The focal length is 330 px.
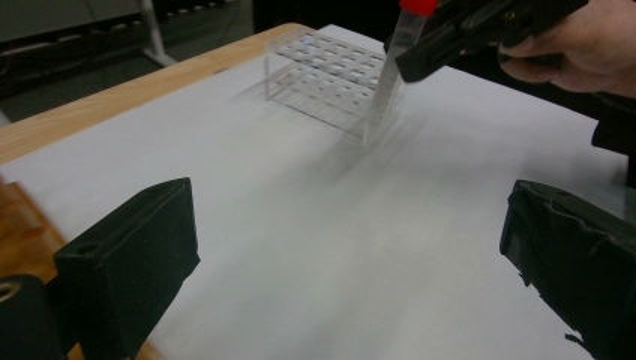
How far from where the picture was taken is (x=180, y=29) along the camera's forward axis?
2042 mm

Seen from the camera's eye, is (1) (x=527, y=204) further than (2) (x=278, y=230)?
No

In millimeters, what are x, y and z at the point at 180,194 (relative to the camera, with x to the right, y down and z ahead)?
(-35, 3, 82)

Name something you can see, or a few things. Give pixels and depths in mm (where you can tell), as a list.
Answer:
- tube (386,83): 234 mm
- clear plastic rack (330,80)

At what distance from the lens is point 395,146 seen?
0.378m

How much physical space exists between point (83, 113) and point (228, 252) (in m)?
0.298

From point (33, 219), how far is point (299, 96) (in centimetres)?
27.5

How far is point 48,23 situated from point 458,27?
1.737 meters

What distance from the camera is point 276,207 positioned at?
0.977 feet

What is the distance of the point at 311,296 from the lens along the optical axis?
240mm

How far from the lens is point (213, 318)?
223 mm

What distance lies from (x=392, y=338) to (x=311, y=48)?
0.313 meters

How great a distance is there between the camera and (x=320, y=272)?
0.836 feet

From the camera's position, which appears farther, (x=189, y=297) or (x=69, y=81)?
(x=69, y=81)

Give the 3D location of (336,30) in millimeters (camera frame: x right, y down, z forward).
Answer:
(35, -280, 606)

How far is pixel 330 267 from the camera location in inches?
10.18

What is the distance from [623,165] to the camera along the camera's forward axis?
0.382 metres

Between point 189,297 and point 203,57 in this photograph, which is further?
point 203,57
